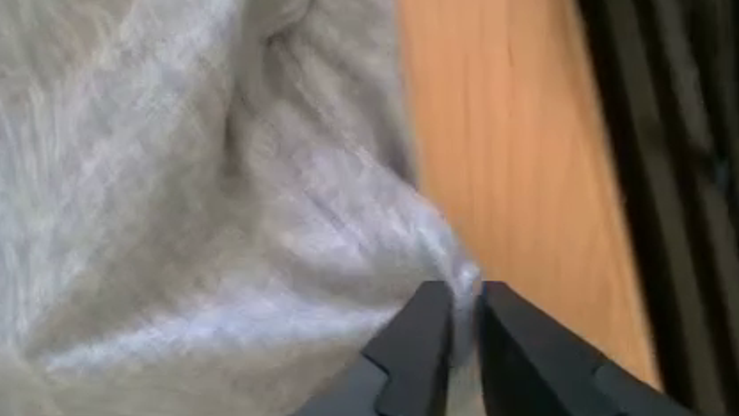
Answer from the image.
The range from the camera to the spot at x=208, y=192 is 5.8 in.
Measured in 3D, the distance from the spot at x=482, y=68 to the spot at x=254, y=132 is 2.6 in.
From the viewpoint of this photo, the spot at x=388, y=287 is 5.5 in away.
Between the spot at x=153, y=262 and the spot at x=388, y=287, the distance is 2.3 in.
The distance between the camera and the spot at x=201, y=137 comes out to 5.6 in.
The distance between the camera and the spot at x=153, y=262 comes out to 5.7 in.
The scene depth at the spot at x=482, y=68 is 6.3 in.
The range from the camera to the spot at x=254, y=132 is 6.0 in.
